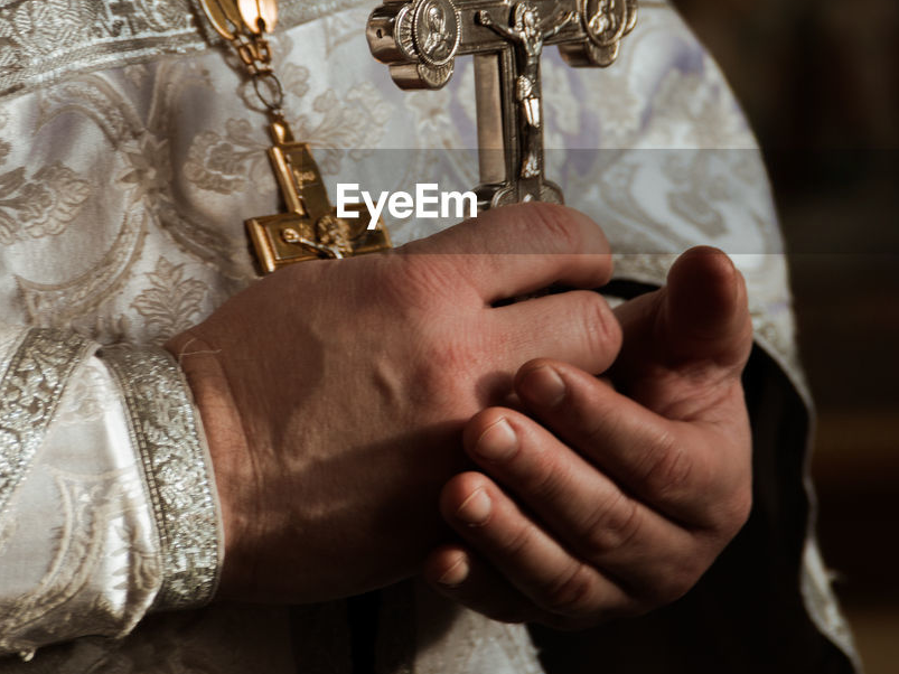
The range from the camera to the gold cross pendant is 0.765m.
